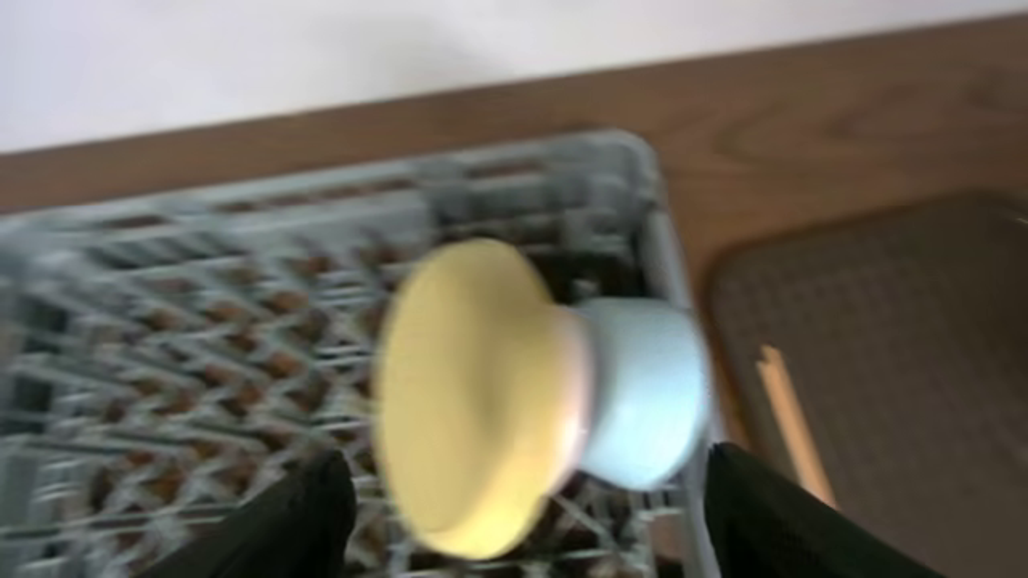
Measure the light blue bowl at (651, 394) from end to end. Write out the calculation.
Actual size ≈ 10.8 cm
Edge pixels: (644, 298), (646, 488)
Size in the image = √((646 − 644)² + (488 − 298)²) = 190 px
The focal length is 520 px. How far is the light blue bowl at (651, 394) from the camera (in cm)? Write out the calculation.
Depth = focal length × actual size ÷ size in the image = 520 × 10.8 ÷ 190 = 29.6 cm
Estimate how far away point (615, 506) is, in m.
0.357
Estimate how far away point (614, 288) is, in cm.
41.5
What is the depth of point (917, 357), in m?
0.391
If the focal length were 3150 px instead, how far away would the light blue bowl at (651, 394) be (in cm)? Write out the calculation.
Depth = focal length × actual size ÷ size in the image = 3150 × 10.8 ÷ 190 = 179.1 cm
